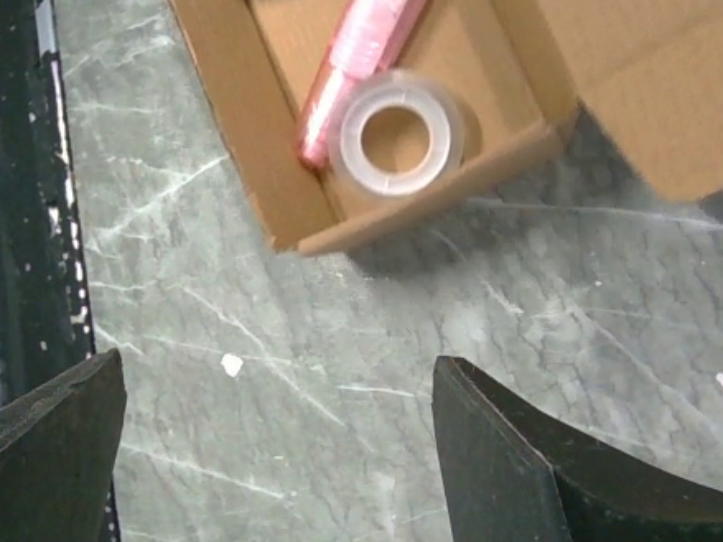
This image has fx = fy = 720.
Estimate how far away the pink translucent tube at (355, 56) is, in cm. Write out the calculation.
True size ≈ 2.3 cm
Edge pixels: (330, 45), (384, 69)
Size in pixels = √((384 − 330)² + (69 − 45)²) = 59 px
Distance = focal length × true size ÷ size in pixels = 720 × 2.3 ÷ 59 = 28.1 cm
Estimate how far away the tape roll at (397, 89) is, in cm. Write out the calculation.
True size ≈ 4.6 cm
Edge pixels: (380, 195), (424, 77)
Size in pixels = √((424 − 380)² + (195 − 77)²) = 126 px
Distance = focal length × true size ÷ size in pixels = 720 × 4.6 ÷ 126 = 26.3 cm
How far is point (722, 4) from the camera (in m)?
0.167
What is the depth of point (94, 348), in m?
0.338
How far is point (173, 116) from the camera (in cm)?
32.9
